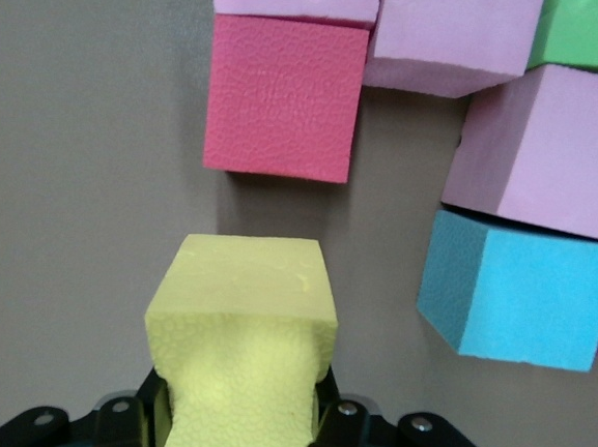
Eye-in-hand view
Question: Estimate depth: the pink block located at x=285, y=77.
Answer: 6.1 inches

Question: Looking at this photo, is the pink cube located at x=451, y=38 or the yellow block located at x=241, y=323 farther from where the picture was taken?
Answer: The pink cube

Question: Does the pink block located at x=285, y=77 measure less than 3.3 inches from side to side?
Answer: Yes

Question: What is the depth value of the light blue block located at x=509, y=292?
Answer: 6.8 inches

